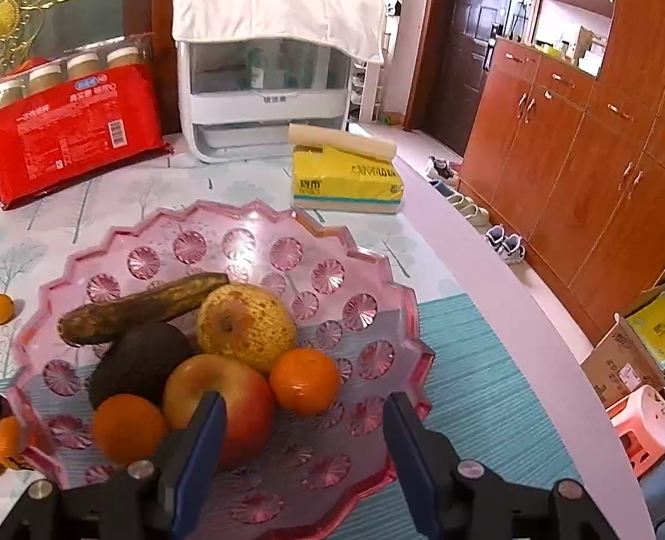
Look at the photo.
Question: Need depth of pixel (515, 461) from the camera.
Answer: Estimated at 22.4 cm.

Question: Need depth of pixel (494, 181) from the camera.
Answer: Estimated at 189.6 cm.

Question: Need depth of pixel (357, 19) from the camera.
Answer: Estimated at 41.5 cm.

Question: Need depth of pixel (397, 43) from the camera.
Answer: Estimated at 274.6 cm.

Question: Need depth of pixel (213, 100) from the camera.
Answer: Estimated at 42.4 cm.

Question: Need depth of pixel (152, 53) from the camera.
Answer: Estimated at 48.3 cm.

